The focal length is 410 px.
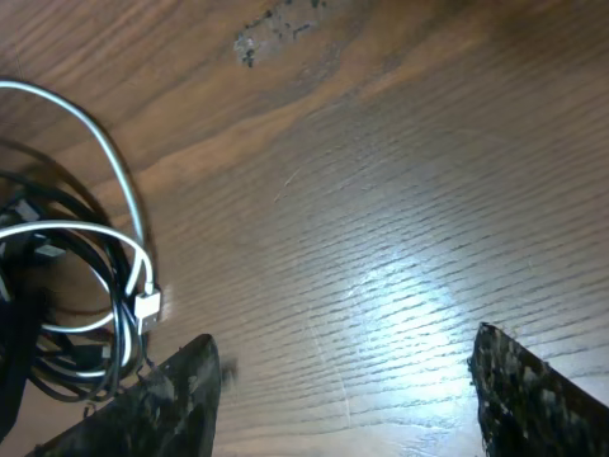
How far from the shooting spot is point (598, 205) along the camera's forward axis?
16.5 cm

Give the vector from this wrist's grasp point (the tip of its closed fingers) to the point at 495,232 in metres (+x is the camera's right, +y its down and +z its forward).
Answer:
(0.080, -0.032, 0.088)

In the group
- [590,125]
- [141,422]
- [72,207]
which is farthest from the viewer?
[72,207]

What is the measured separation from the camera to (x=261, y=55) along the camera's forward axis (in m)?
0.191

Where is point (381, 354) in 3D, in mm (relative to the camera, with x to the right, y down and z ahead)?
(42, 69, 222)

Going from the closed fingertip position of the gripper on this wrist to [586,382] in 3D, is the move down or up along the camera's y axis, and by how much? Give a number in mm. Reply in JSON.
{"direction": "down", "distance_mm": 41}

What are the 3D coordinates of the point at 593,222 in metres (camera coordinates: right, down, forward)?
(0.125, -0.002, 0.168)

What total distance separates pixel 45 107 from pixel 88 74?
3.7 cm

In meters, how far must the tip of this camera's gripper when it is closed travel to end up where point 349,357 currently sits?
0.140

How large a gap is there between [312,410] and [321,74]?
191mm

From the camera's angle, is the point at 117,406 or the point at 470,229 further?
the point at 470,229

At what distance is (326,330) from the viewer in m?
0.228

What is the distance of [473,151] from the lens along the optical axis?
17.5 cm

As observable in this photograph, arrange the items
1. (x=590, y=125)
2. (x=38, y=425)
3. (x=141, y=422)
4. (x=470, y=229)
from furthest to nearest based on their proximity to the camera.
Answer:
(x=38, y=425) > (x=470, y=229) > (x=590, y=125) > (x=141, y=422)

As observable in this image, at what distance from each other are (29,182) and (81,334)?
0.105 m

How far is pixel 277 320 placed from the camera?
23.6 cm

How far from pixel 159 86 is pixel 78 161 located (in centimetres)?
7.2

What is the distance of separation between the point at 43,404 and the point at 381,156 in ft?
1.055

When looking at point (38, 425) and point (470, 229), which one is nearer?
point (470, 229)

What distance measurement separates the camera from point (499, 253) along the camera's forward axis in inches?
7.27

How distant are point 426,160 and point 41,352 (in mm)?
287

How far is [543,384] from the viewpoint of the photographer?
7.0cm

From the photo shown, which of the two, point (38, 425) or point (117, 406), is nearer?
point (117, 406)

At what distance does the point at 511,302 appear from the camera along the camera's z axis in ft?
0.622

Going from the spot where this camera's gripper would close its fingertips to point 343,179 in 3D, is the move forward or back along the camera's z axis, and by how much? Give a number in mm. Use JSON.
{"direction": "forward", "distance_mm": 103}

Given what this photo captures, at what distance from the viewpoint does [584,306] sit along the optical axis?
0.589 feet

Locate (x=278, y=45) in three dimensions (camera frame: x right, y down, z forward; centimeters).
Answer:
(-1.1, -8.3, 18.8)
